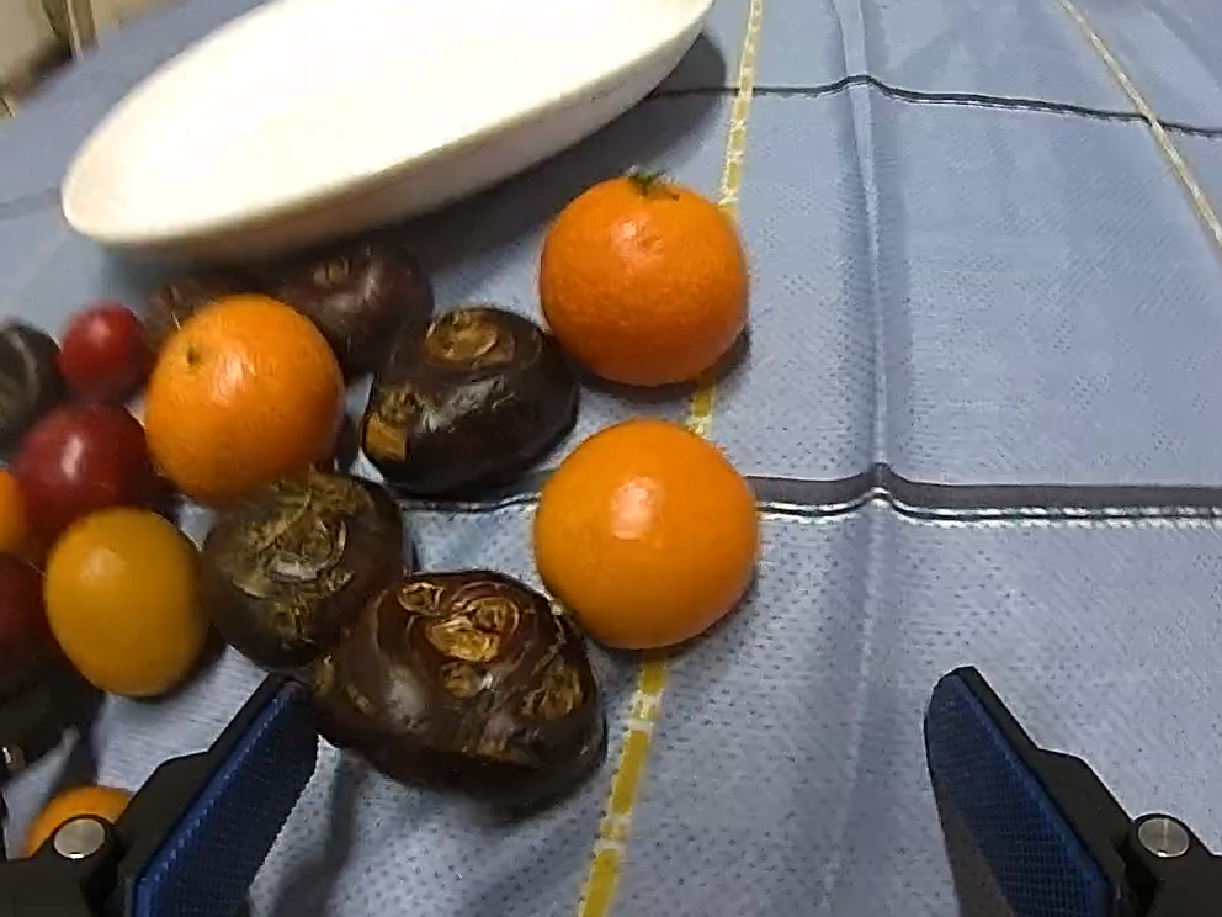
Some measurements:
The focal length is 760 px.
[request] With x increasing toward the image's left edge, which of the large orange located at x=246, y=395 or the small orange located at x=643, y=534 has the smaller x?
a. the large orange
b. the small orange
[reply] b
[request] To make the small orange located at x=643, y=534 bump the large orange located at x=246, y=395 by a sideways shove, should the shove go rightward or leftward, as the camera sees it?
a. rightward
b. leftward
[reply] b
[request] To set a cup down right next to the white oval dish located at x=397, y=88, which side of the image should it go on, left or right?
a. right
b. left
[reply] b
[request] Turn the image a quarter turn counterclockwise. Which of the small orange located at x=643, y=534 or the large orange located at x=246, y=395 would then be further left?
a. the large orange
b. the small orange
[reply] a
